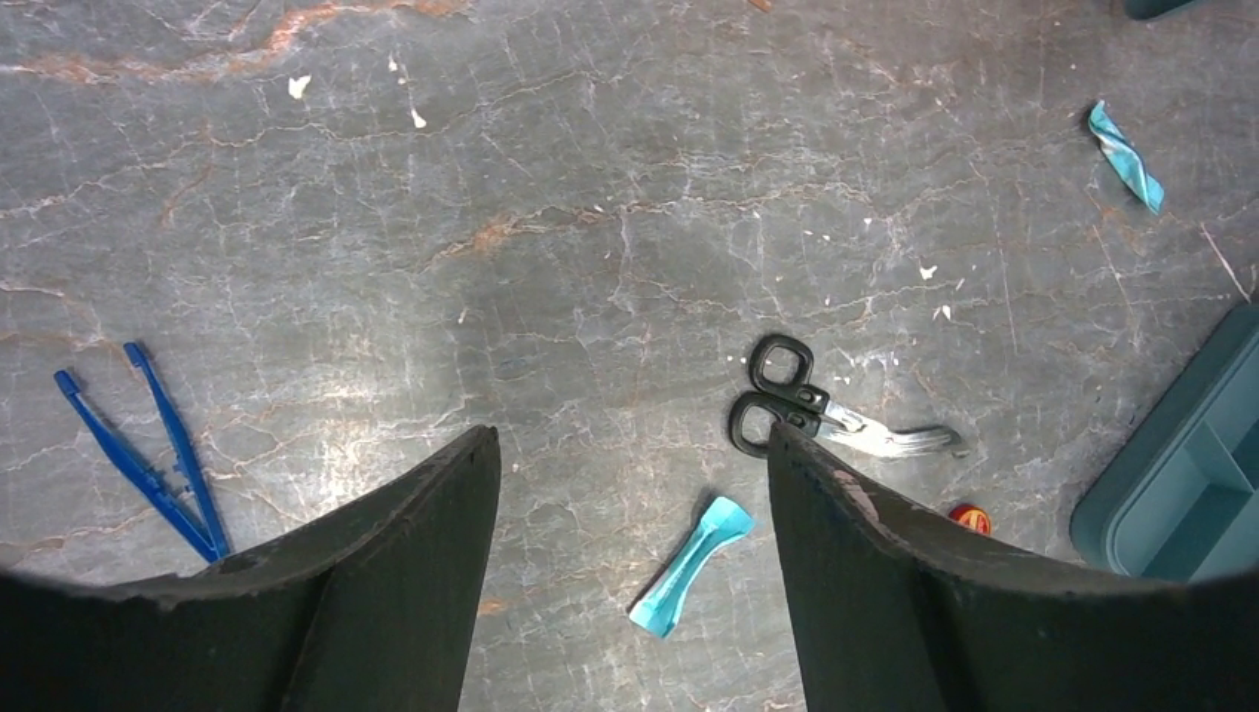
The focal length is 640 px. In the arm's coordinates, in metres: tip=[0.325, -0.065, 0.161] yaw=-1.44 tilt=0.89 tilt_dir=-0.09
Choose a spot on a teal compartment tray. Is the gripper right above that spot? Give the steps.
Teal compartment tray: pixel (1164, 519)
Spot straight below the gripper: (548, 393)
Offset right in the picture ≈ 0.392 m
Offset up in the picture ≈ -0.094 m
Picture right, in the arm's axes = (cos(yaw), sin(yaw)) = (cos(-1.44), sin(-1.44)) = (0.130, -0.991)
Picture up, in the arm's axes = (-sin(yaw), cos(yaw)) = (0.991, 0.130)
Move = offset right × picture right + offset up × picture up = 0.392 × (0.130, -0.991) + (-0.094) × (0.991, 0.130) = (-0.042, -0.401) m
New position = tip + move = (0.325, -0.065) + (-0.042, -0.401) = (0.283, -0.466) m
Distance to move = √((-0.042)² + (-0.401)²) = 0.403 m
Lined up (within 0.02 m)? 0.403 ≥ 0.02, so no
